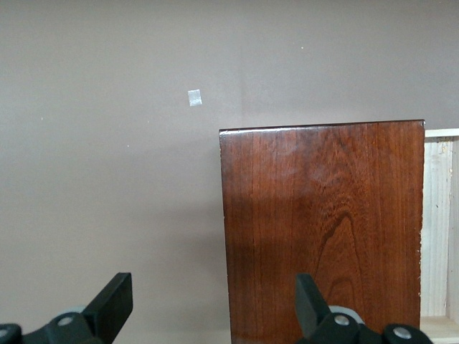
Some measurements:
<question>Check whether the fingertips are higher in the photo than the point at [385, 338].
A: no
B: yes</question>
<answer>B: yes</answer>
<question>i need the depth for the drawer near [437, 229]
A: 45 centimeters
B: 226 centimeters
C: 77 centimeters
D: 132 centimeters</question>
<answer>A: 45 centimeters</answer>
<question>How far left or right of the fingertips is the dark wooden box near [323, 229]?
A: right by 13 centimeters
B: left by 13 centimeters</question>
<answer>A: right by 13 centimeters</answer>
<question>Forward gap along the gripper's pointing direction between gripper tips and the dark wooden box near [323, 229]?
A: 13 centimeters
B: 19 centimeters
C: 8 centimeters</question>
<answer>B: 19 centimeters</answer>
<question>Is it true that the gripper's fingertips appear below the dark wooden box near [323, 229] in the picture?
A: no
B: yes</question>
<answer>B: yes</answer>
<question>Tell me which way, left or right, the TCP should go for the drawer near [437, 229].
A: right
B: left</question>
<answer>A: right</answer>
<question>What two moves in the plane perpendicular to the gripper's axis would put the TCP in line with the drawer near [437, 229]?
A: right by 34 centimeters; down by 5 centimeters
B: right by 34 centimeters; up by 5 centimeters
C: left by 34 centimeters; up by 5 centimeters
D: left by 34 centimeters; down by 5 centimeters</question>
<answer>A: right by 34 centimeters; down by 5 centimeters</answer>
